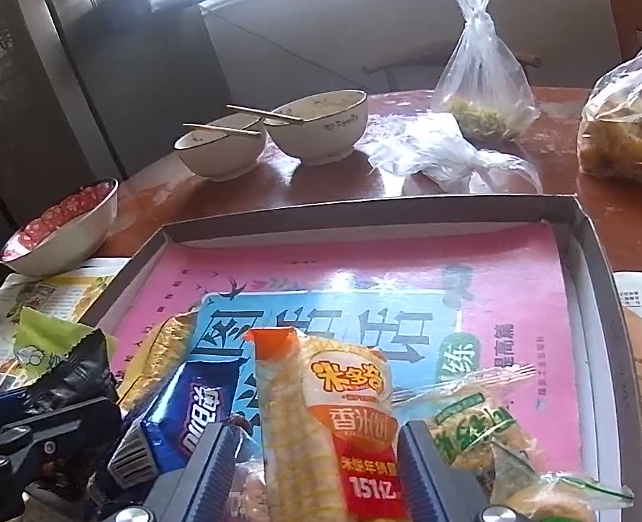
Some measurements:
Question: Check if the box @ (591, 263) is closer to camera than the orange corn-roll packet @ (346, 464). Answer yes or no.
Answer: No.

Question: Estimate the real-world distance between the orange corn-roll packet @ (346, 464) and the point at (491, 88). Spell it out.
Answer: Forty centimetres.

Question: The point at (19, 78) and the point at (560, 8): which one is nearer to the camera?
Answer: The point at (19, 78).

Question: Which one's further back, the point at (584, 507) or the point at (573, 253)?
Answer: The point at (573, 253).

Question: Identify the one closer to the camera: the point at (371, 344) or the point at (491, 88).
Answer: The point at (371, 344).

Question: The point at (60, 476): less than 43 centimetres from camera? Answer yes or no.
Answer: Yes.

